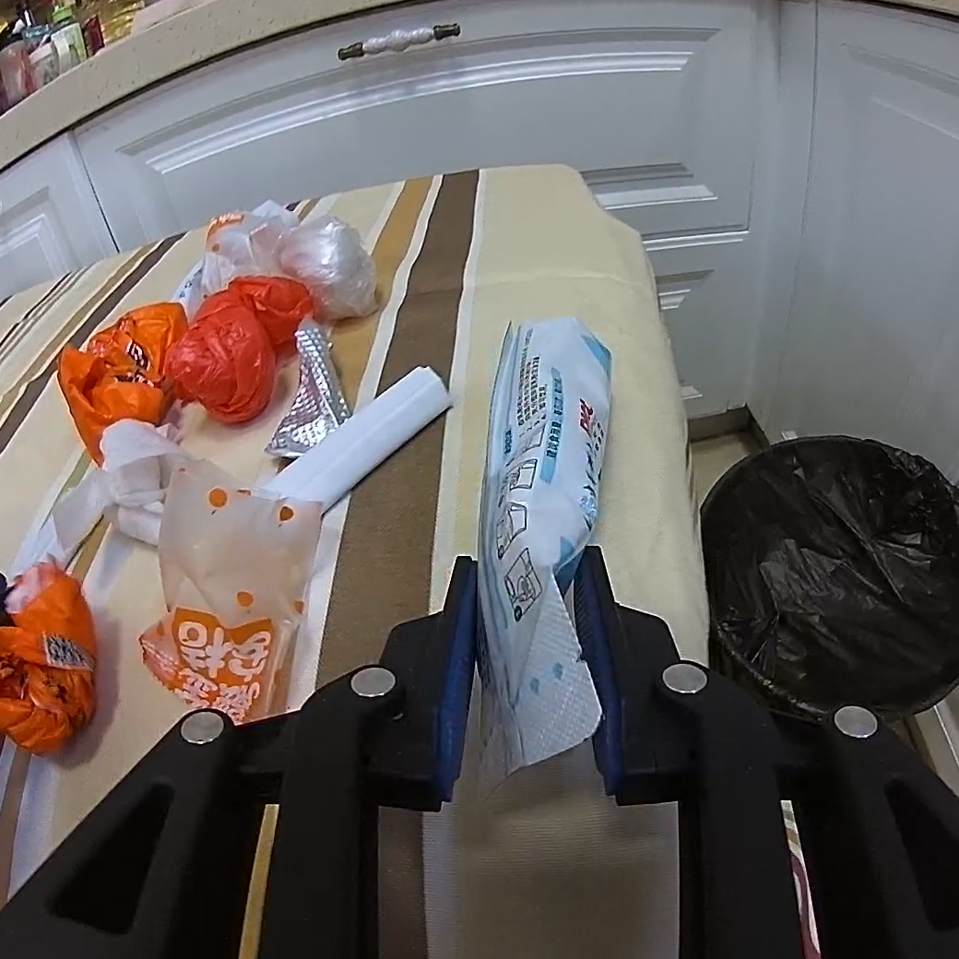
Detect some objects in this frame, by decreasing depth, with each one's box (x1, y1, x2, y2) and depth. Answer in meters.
1. clear plastic bag: [277, 215, 376, 322]; 0.229 m
2. orange plastic bag: [227, 276, 314, 353]; 0.227 m
3. orange plastic bag: [57, 302, 187, 464]; 0.204 m
4. silver foil packet: [265, 318, 350, 459]; 0.193 m
5. orange plastic bag: [166, 290, 277, 424]; 0.189 m
6. white plastic roll: [260, 367, 451, 510]; 0.175 m
7. clear orange-print plastic bag: [139, 461, 322, 724]; 0.124 m

